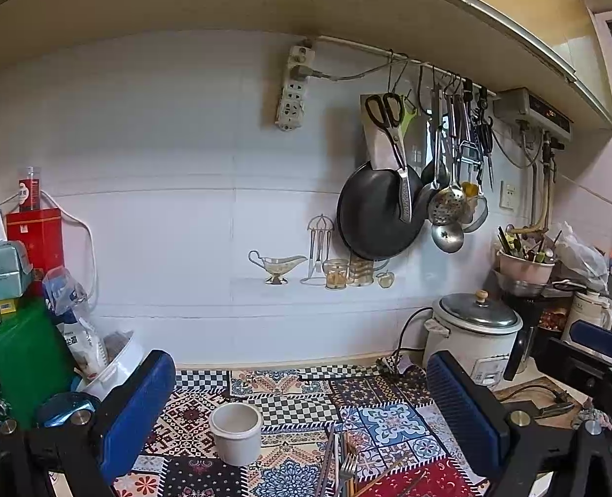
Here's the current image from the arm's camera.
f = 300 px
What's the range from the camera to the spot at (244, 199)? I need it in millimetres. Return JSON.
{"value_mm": 632}
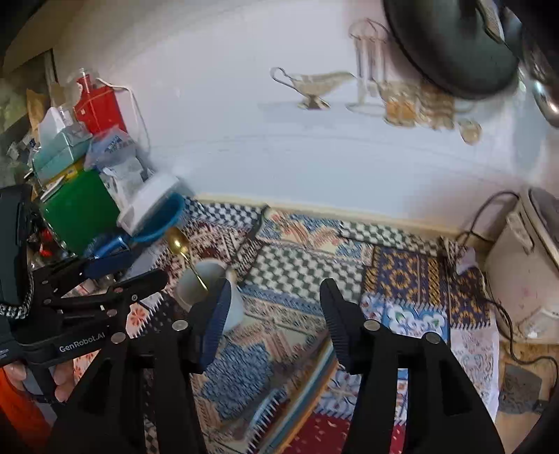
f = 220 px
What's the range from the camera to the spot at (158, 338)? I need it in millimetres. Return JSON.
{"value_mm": 67}
